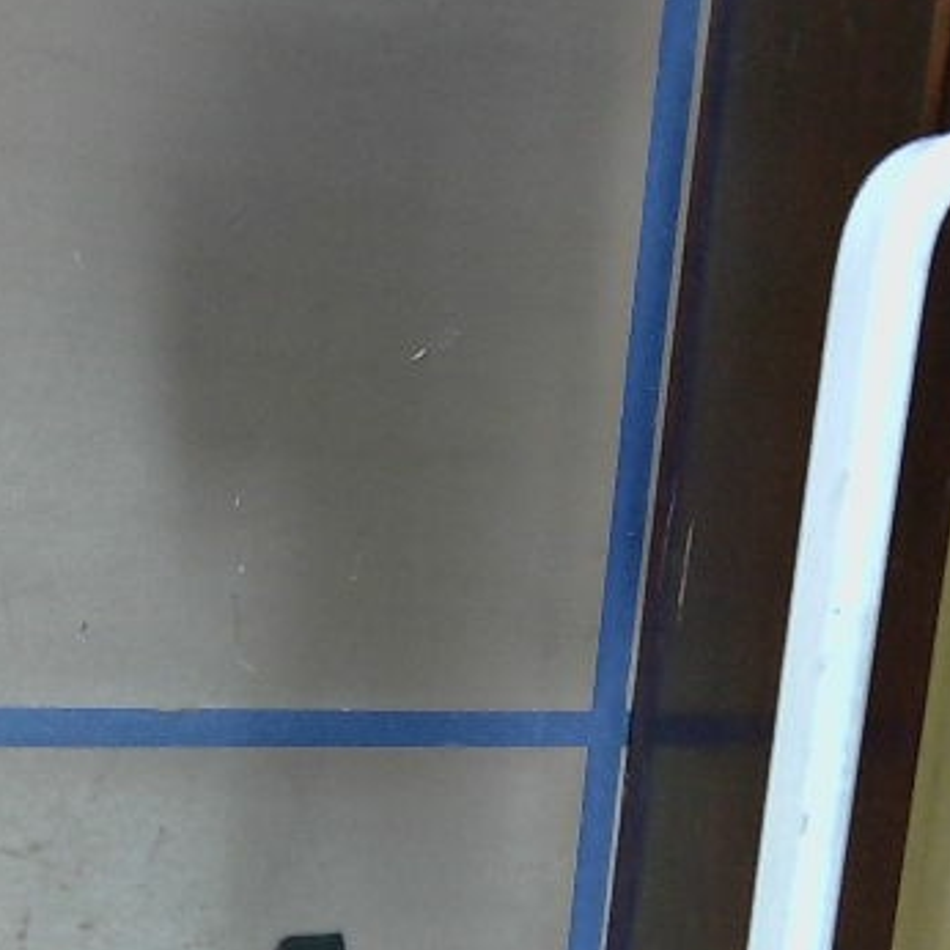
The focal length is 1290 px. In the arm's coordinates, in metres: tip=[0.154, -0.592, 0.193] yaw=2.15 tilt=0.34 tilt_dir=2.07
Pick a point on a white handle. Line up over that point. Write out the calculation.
White handle: pixel (901, 210)
Spot straight below the gripper: (443, 547)
Gap right in the image ~ 0.032 m
Gap up in the image ~ 0.078 m
Image right, in the arm's axes = (cos(yaw), sin(yaw)) = (cos(2.15), sin(2.15)) = (-0.547, 0.837)
Image up, in the arm's axes = (-sin(yaw), cos(yaw)) = (-0.837, -0.547)
Move = gap right * image right + gap up * image up = 0.032 * (-0.547, 0.837) + 0.078 * (-0.837, -0.547) = (-0.083, -0.016) m
New position = tip + move = (0.154, -0.592) + (-0.083, -0.016) = (0.071, -0.608) m
Length of the move = sqrt((-0.083)**2 + (-0.016)**2) = 0.085 m
Lined up already (within 0.02 m)? 0.085 >= 0.02, so no
